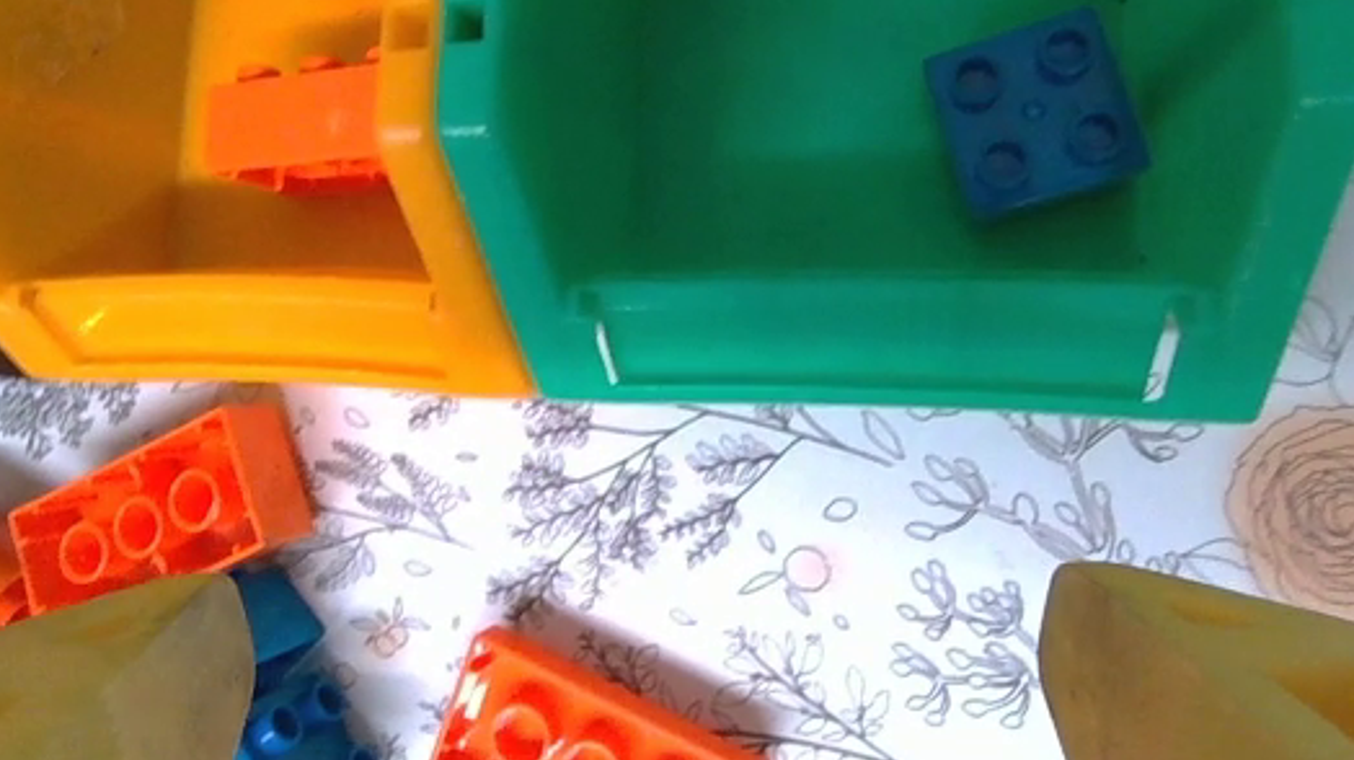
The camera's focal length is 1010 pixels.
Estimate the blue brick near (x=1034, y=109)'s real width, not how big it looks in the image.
approximately 0.031 metres
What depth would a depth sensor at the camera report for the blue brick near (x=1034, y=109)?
approximately 0.179 metres
